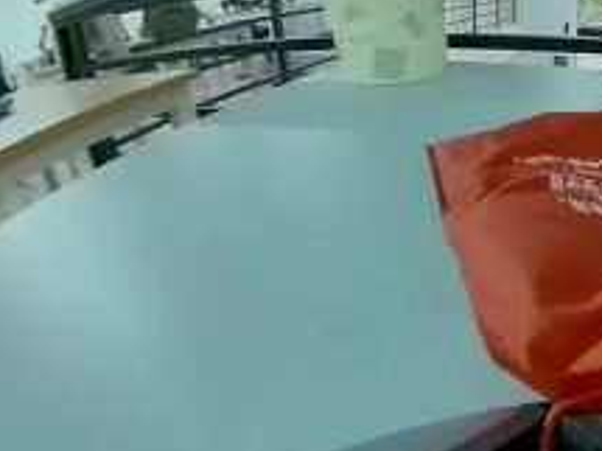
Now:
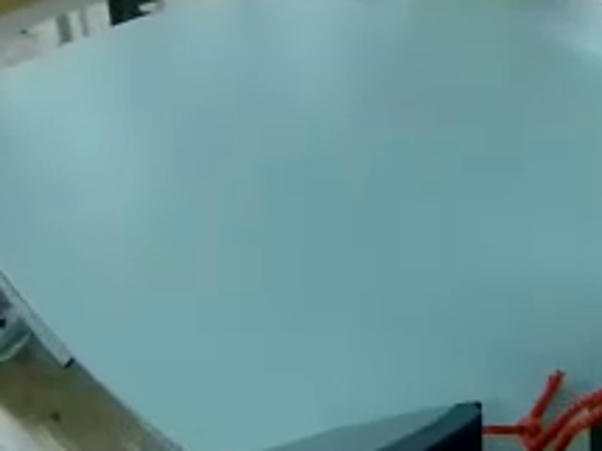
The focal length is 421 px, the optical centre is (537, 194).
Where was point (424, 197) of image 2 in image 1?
[254, 369]
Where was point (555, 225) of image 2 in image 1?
[392, 382]
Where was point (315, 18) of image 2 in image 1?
[217, 158]
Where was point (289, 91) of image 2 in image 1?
[164, 255]
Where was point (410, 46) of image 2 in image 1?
[300, 172]
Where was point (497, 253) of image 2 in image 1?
[312, 433]
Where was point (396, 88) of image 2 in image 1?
[267, 230]
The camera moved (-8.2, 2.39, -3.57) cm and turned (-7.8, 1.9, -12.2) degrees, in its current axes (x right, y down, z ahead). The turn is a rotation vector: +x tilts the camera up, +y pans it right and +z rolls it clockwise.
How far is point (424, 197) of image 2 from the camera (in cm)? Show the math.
Same point in image 1: (254, 369)
Lens distortion: too large to triangulate
Estimated depth ~ 18.8 cm
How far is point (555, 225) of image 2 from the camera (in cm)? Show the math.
Same point in image 1: (392, 382)
Lens distortion: too large to triangulate
Estimated depth ~ 19.3 cm
